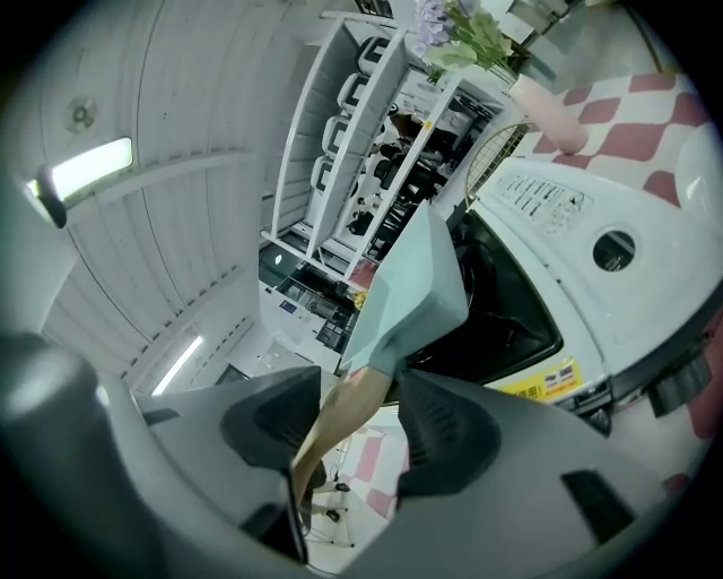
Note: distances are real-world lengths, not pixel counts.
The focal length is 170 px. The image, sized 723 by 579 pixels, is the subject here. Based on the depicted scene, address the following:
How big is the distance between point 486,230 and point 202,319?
12.496 ft

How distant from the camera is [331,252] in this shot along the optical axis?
25.412ft

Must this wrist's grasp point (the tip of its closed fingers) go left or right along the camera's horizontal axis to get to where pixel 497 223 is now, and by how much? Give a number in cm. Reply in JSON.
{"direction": "right", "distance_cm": 15.0}

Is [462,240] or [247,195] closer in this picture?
[462,240]

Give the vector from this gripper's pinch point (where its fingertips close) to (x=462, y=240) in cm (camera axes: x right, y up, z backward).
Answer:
(14.2, 11.6, -9.3)

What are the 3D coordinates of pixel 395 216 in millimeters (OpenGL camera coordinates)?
(506, 991, -2224)

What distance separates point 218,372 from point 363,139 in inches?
201.63

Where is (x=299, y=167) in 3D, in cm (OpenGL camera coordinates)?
(-54.4, 110.8, -133.5)

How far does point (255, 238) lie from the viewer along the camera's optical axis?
2555 mm

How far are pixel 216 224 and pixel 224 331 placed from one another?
2.68 m

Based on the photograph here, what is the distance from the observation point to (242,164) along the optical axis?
1701 mm

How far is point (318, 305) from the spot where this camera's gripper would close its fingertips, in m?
5.80

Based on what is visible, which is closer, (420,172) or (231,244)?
(420,172)

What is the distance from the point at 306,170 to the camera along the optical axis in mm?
1457

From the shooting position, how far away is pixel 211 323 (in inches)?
108.93

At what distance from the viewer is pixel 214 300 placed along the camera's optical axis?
7.673ft

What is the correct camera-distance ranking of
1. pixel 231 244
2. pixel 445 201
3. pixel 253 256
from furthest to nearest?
pixel 253 256 > pixel 231 244 > pixel 445 201

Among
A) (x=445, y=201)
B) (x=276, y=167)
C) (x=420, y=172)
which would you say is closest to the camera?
(x=445, y=201)

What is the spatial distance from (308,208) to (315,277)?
479.0cm

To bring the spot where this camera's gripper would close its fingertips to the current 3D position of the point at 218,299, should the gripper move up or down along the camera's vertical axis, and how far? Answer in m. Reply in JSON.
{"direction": "down", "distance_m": 0.137}

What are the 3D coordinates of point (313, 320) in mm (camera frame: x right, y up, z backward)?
(-1377, -970, -5000)

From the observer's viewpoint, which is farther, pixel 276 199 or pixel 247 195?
pixel 247 195

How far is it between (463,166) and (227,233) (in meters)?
3.09

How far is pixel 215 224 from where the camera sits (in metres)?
1.86

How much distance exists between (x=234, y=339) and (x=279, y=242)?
11.794 feet

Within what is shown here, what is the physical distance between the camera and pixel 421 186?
205.5cm

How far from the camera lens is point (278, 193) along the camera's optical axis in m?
1.31
